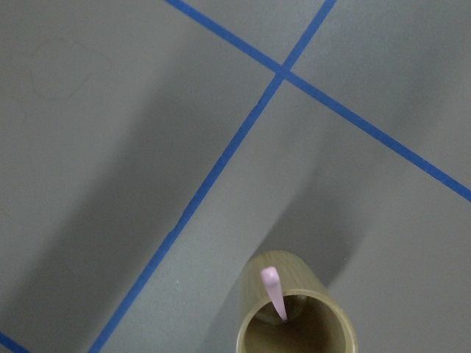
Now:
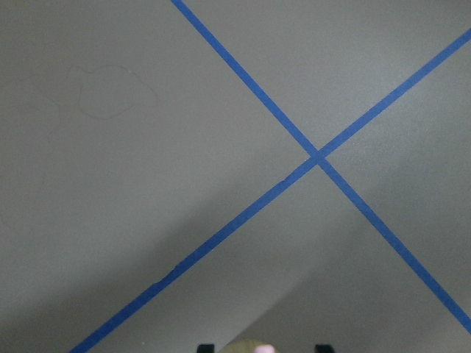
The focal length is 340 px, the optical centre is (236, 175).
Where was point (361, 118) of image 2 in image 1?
[316, 18]
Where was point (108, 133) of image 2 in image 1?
[76, 110]
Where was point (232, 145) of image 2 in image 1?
[198, 85]
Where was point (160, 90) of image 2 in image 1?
[109, 51]
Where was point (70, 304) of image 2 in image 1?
[104, 270]
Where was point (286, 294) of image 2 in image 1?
[287, 205]
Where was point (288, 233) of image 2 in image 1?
[275, 152]
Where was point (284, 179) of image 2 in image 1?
[257, 103]
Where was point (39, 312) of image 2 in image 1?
[81, 284]
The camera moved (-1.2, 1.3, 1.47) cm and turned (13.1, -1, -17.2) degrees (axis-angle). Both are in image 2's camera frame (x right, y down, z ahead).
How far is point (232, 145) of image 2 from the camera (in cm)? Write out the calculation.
In image 1: (198, 85)
Lens distortion: small
Corrected for the turn = (198, 85) rotated by (-13.1, 1, 17.2) degrees = (221, 158)
Disparity in y = 158 - 145 = 13 px
Pixels from centre = 158 - 175 = -17 px
Depth = (focal length * move down - pixels from centre * move ahead) / disparity = (340 * 1.3 - (-17) * 1.47) / 13 = (442 - (-24.99)) / 13 = 466.99 / 13 = 35.9 cm
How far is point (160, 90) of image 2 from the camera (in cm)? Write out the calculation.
In image 1: (109, 51)
Lens distortion: small
Corrected for the turn = (109, 51) rotated by (-13.1, 1, 17.2) degrees = (152, 105)
Disparity in y = 105 - 90 = 15 px
Pixels from centre = 105 - 175 = -70 px
Depth = (focal length * move down - pixels from centre * move ahead) / disparity = (340 * 1.3 - (-70) * 1.47) / 15 = (442 - (-102.9)) / 15 = 544.9 / 15 = 36.3 cm
